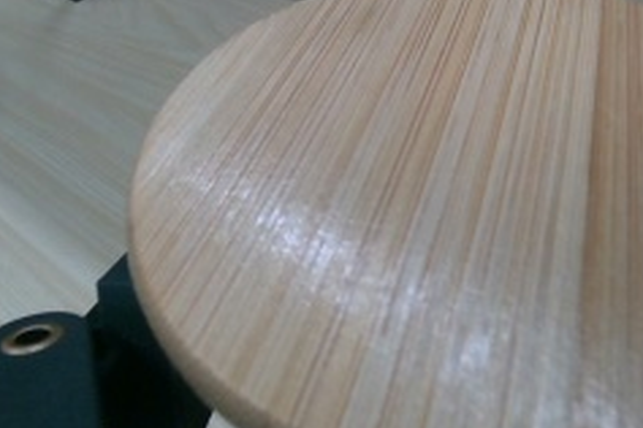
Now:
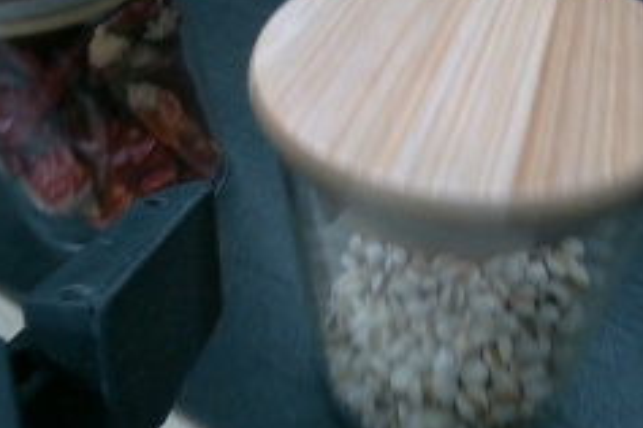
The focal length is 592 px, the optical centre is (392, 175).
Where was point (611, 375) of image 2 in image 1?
out of view
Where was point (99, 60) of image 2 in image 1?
out of view
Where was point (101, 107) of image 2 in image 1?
out of view
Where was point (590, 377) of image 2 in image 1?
out of view
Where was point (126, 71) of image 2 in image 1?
out of view
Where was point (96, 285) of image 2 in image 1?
on the gripper
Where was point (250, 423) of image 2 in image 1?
out of view
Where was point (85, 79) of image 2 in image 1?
out of view
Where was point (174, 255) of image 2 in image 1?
on the gripper
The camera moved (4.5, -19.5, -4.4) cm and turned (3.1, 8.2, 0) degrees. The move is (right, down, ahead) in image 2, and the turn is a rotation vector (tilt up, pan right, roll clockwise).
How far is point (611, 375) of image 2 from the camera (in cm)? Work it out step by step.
Match in image 1: out of view, so can't triangulate
Depth ≈ 14.1 cm
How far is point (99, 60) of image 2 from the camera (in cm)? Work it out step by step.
Match in image 1: out of view, so can't triangulate
Depth ≈ 13.8 cm
